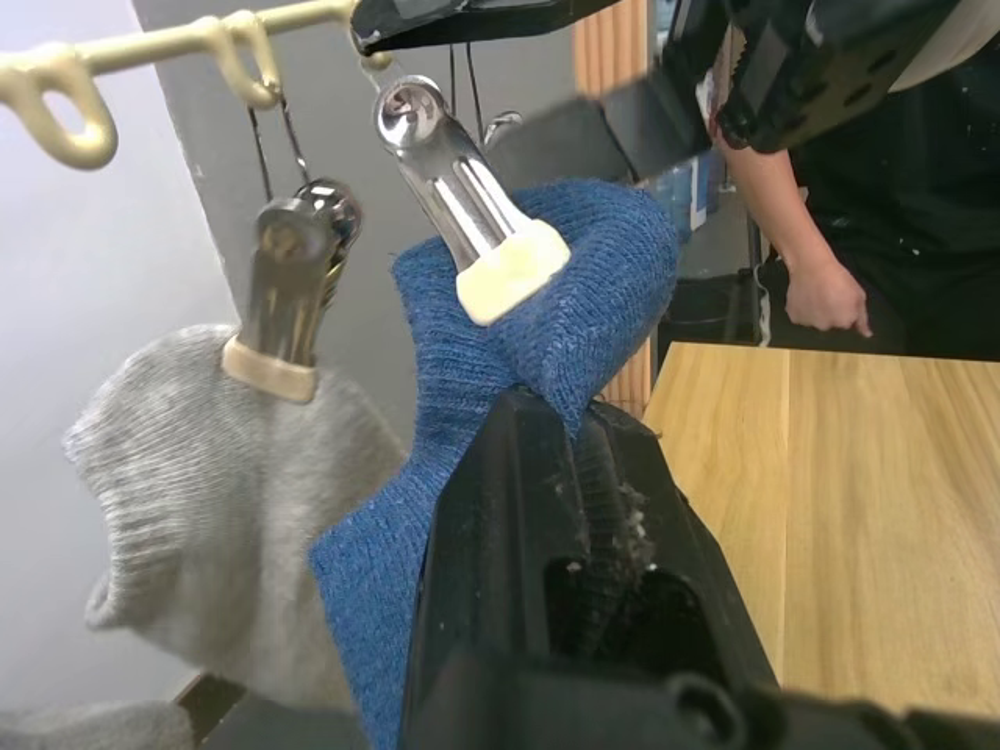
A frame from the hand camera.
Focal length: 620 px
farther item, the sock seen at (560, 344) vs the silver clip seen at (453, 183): the silver clip
